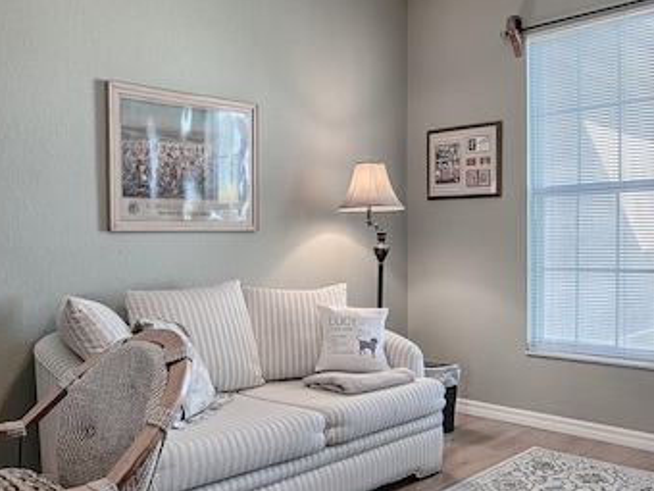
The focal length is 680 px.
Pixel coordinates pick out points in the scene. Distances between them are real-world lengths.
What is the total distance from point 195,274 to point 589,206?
224cm

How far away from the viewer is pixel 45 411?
196 centimetres

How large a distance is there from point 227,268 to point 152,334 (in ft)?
6.19

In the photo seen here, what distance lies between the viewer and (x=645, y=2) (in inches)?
139

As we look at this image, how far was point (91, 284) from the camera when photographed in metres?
3.13

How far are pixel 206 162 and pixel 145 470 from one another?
229 centimetres

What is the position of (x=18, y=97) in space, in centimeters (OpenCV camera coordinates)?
(-127, -61, 291)

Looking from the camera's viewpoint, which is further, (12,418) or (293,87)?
(293,87)

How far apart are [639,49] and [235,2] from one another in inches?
86.3

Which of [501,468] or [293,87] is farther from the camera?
[293,87]

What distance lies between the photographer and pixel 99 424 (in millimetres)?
1720

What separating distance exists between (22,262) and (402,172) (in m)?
2.56

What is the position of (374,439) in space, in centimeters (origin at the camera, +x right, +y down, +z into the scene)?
(21, 84, 289)

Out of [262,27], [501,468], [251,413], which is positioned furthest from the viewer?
[262,27]

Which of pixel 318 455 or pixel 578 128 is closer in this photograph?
pixel 318 455

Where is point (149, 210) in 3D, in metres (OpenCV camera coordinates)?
(-0.84, -0.16, 3.31)

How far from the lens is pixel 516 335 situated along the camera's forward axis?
4.09 m

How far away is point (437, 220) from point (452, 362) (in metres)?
0.96

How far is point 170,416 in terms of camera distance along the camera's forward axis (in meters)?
1.49

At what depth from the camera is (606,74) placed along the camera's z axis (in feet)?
12.2

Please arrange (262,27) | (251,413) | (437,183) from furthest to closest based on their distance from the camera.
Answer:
(437,183)
(262,27)
(251,413)

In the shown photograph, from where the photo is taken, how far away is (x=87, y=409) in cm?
178

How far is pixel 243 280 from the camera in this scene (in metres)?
3.74
